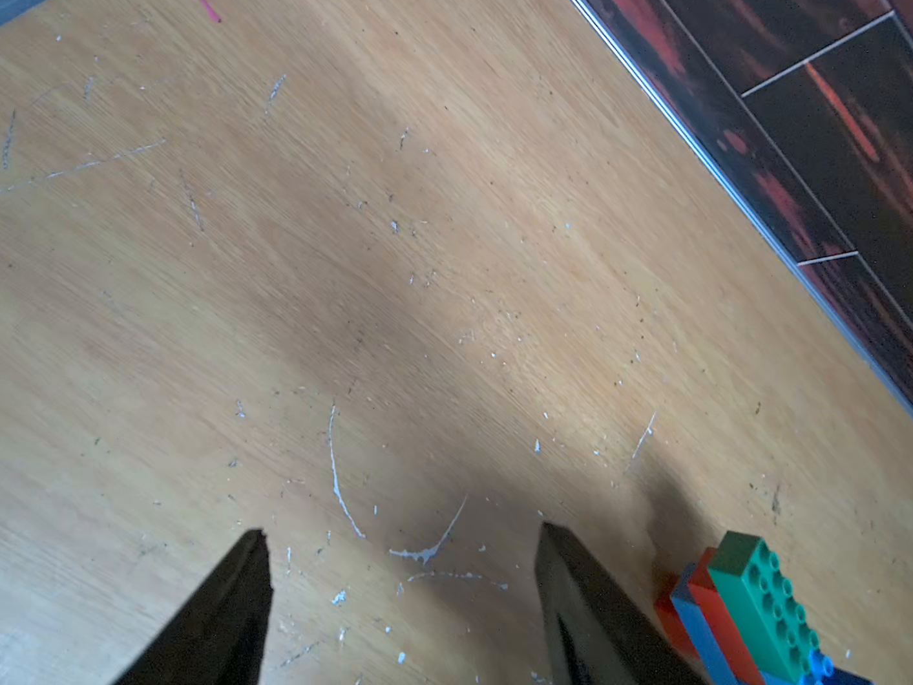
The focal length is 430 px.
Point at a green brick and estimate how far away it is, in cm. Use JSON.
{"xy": [755, 589], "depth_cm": 24.3}
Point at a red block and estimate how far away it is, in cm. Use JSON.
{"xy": [703, 589], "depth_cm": 26.2}
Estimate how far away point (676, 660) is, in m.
0.061
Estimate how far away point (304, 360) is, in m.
0.239
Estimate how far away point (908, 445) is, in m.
0.558
